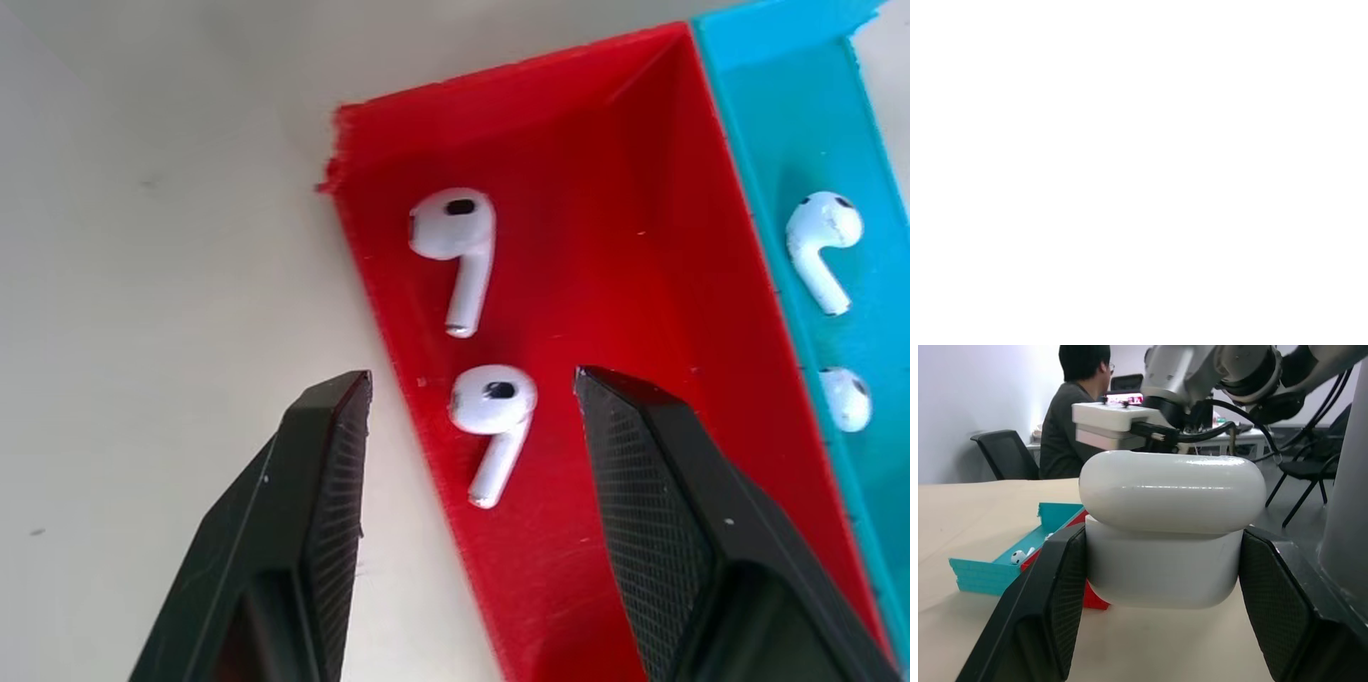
Q1. Guess how far the surface at (x=478, y=333) is from the lens. Roughly is fine.
A1. 14cm

Q2. Tell me the distance from the camera to the small red tray near (x=609, y=214). Roughly is fine.
A2. 15cm

Q3. Estimate, in the real 3D scene, the distance from the surface at (x=303, y=434) to the small red tray near (x=609, y=214). Roughly is fine.
A3. 11cm

